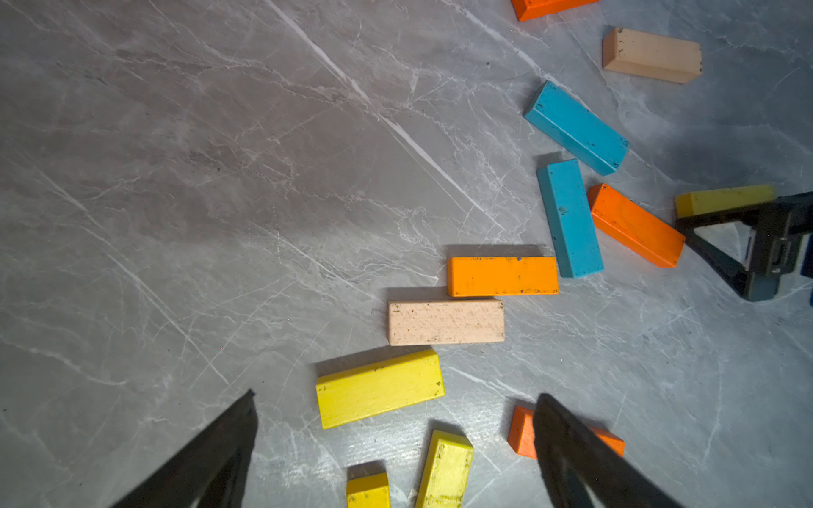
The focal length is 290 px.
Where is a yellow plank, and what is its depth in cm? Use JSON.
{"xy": [368, 491], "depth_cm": 19.4}
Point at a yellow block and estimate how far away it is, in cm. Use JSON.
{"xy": [362, 392], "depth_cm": 19.8}
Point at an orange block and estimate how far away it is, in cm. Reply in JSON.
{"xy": [622, 219], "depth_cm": 23.8}
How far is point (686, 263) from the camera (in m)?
0.259
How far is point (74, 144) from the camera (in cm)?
19.8
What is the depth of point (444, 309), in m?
0.210
